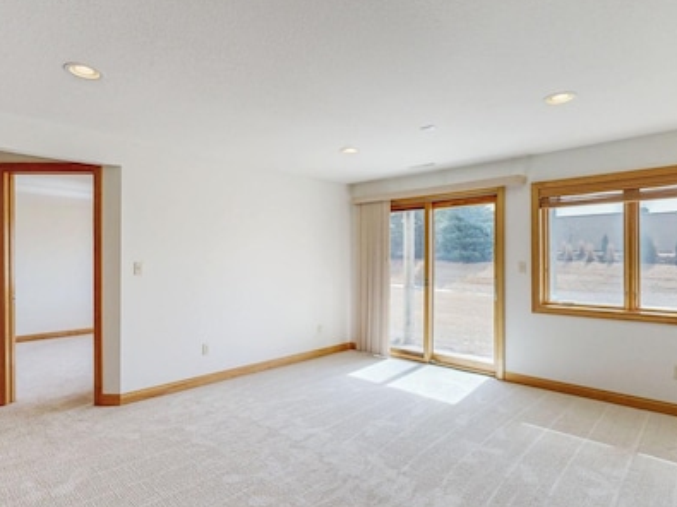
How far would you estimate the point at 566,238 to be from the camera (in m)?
3.99

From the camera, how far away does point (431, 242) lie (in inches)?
197

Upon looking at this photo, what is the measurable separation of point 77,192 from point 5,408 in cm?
432

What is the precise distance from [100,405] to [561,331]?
4193 mm

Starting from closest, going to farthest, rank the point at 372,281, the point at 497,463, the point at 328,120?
the point at 497,463 < the point at 328,120 < the point at 372,281

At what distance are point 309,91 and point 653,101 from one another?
2.22 meters

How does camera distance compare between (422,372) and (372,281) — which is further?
(372,281)

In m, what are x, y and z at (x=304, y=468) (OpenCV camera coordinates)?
(-0.21, 1.30, 2.50)

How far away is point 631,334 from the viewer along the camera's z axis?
3552 mm

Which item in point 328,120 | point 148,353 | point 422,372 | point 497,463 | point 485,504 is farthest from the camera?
point 422,372

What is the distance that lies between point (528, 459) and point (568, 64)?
7.60ft

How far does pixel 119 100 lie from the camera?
104 inches

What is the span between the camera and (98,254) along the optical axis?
11.9 ft

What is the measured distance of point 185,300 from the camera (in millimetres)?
4043

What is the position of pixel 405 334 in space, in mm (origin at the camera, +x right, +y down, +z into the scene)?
(839, 1031, 5275)

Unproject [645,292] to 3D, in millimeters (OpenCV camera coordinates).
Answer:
(2589, 326, 3557)

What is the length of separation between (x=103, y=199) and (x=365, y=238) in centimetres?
309

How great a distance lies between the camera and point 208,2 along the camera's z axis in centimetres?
162

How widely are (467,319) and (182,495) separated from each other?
11.3 ft

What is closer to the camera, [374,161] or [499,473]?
[499,473]

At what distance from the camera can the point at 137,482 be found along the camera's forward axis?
2.34 meters

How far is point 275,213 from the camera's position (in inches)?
193
